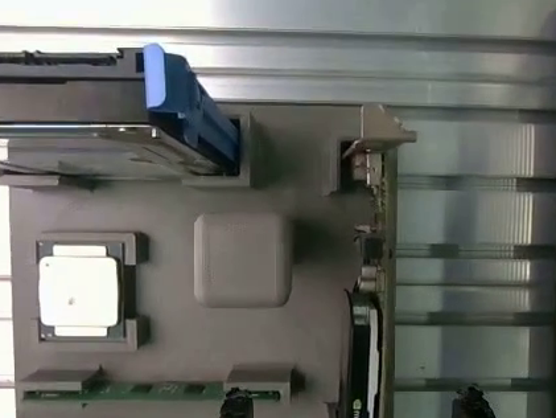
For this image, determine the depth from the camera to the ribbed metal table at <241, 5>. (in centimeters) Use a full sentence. Looking through the camera, the ribbed metal table at <241, 5> is about 30.7 centimeters away.
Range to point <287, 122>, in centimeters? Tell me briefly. Point <287, 122> sits 29.9 centimeters from the camera.
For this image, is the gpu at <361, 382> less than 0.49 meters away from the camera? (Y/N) Y
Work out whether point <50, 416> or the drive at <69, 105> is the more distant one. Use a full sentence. Comparing how far point <50, 416> and the drive at <69, 105> are from the camera, the farther is point <50, 416>.
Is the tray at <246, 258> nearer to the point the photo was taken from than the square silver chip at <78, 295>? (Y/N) Y
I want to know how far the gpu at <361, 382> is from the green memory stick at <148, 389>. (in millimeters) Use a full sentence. The vector from the gpu at <361, 382> to the green memory stick at <148, 389> has a length of 129 millimeters.
